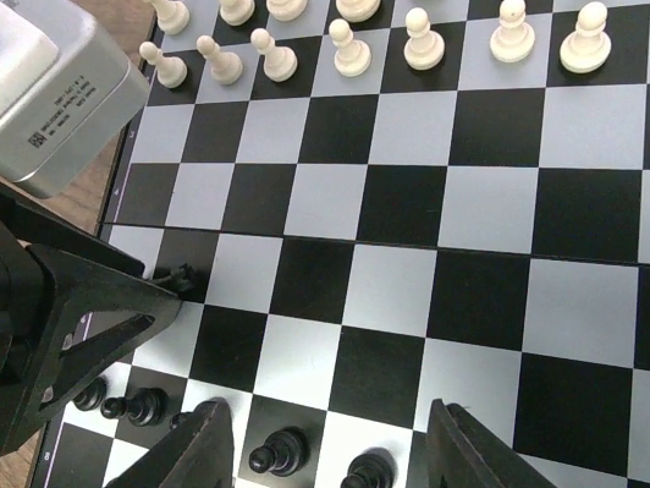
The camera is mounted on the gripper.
<question>Could you figure out which of pixel (528, 219) and pixel (135, 97) is farther away?</question>
<answer>Pixel (528, 219) is deeper.</answer>
<question>Is distance camera to pixel (356, 235) smaller than 5.4 inches?</question>
<answer>no</answer>
<question>How much farther than pixel (583, 267) is pixel (165, 259) from the camera?</question>
<answer>Approximately 2.4 inches.</answer>
<question>Pixel (528, 219) from pixel (135, 97), distance?</question>
<answer>That's roughly 5.1 inches.</answer>
<question>Looking at this photo, what's the depth of pixel (93, 113)?</question>
<answer>Somewhere near 4.4 inches.</answer>
<question>How distant is pixel (165, 259) from pixel (356, 235)?</question>
<answer>~3.6 inches</answer>
